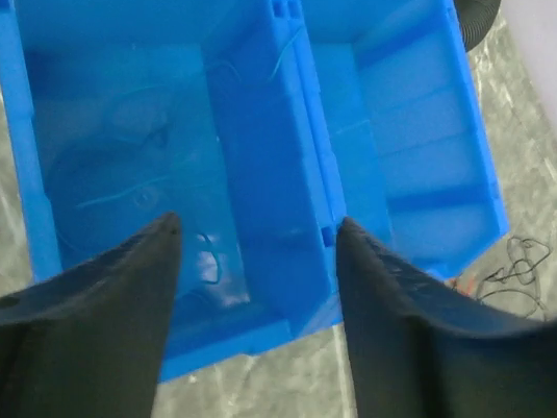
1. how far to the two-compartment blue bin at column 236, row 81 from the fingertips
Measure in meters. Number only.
0.181
